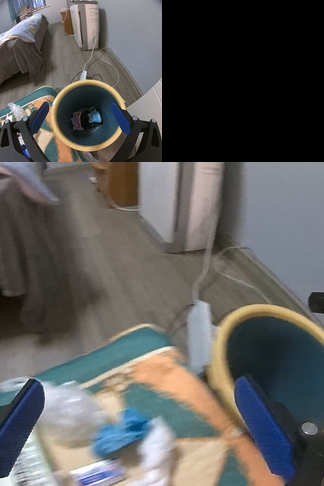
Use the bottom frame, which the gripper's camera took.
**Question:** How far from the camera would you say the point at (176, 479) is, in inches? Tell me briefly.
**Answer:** From the viewpoint of this photo, the point at (176, 479) is 9.2 inches away.

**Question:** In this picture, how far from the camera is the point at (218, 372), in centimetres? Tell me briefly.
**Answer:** The range from the camera to the point at (218, 372) is 29.8 centimetres.

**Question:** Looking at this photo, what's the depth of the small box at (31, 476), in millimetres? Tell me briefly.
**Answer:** From the viewpoint of this photo, the small box at (31, 476) is 185 millimetres away.

